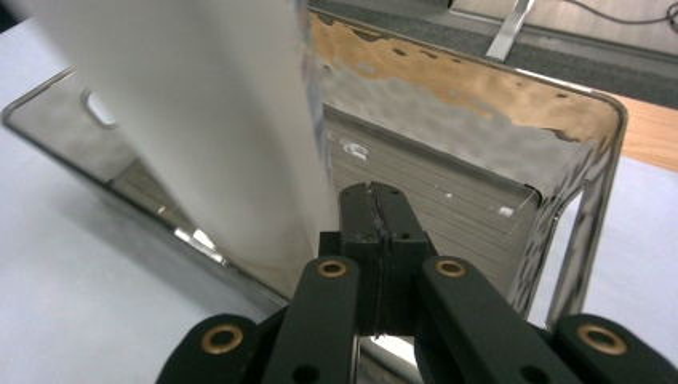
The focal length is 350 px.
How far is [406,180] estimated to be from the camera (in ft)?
0.749

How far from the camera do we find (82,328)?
0.616ft

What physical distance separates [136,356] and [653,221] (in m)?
0.300

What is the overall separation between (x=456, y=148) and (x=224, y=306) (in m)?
0.173

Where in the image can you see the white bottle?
(208, 120)

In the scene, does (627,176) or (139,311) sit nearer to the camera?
(139,311)

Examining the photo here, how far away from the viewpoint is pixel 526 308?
15.9 centimetres

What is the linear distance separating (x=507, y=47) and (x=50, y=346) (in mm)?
1441

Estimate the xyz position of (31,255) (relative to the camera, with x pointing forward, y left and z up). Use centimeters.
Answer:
(21.4, 19.0, -3.9)

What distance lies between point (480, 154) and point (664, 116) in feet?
0.585

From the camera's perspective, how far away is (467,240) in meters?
0.203

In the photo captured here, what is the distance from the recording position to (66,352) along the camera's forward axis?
0.181m

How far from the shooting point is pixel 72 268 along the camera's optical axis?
20.8cm

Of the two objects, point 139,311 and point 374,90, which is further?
point 374,90

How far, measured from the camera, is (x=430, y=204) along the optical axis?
0.217 m

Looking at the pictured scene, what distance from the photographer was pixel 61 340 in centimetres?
18.5

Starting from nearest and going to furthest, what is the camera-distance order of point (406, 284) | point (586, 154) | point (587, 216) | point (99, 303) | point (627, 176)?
point (406, 284)
point (587, 216)
point (586, 154)
point (99, 303)
point (627, 176)

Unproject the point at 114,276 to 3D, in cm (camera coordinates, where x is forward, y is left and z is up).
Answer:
(20.4, 13.2, -5.0)
